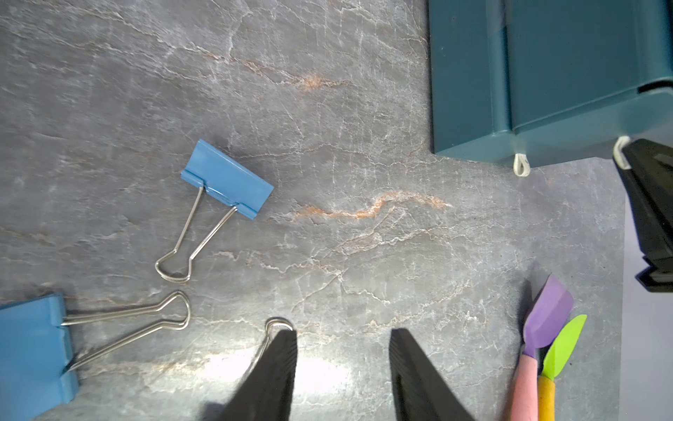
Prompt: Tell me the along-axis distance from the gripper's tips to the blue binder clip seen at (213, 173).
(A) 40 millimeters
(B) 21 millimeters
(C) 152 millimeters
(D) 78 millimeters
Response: (D) 78 millimeters

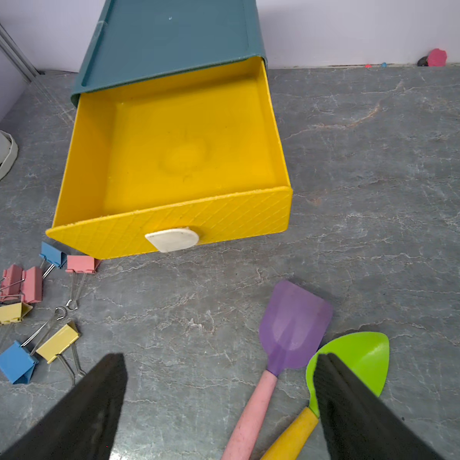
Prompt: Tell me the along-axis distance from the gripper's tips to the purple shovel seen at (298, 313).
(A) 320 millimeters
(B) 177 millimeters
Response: (B) 177 millimeters

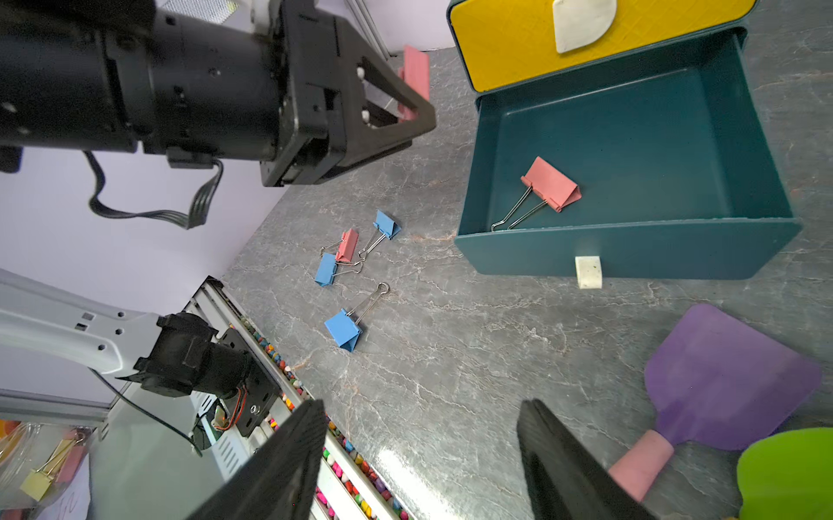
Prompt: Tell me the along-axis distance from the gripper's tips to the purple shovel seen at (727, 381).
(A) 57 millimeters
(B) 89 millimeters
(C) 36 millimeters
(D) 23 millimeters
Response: (B) 89 millimeters

